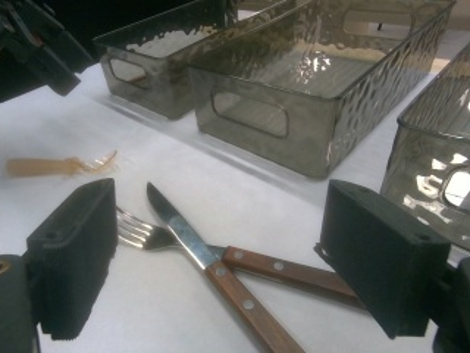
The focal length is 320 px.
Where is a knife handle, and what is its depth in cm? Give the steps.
Location: (273, 337)
Opposite edges: (243, 320), (261, 304)
Span in the image = √((261 - 243)² + (320 - 304)²) = 24 px
Real span ≈ 1.3 cm
Distance from the camera = focal length · real span / span in the image = 320 · 1.3 / 24 = 17.3 cm
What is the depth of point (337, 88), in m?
0.380
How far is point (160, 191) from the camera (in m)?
0.289
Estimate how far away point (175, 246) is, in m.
0.237
